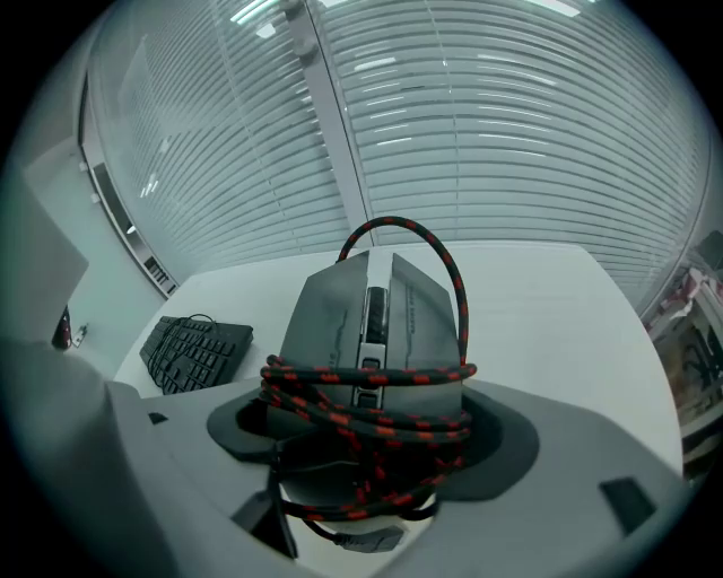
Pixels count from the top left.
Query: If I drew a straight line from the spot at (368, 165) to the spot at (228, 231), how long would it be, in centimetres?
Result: About 42.7 cm.
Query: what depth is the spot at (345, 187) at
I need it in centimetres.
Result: About 27.8 cm.
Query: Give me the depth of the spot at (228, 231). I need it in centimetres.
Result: About 40.3 cm.
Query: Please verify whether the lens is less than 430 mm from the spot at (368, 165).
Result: Yes.
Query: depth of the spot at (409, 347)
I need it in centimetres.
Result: About 7.1 cm.
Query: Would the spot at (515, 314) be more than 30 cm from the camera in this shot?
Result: No.
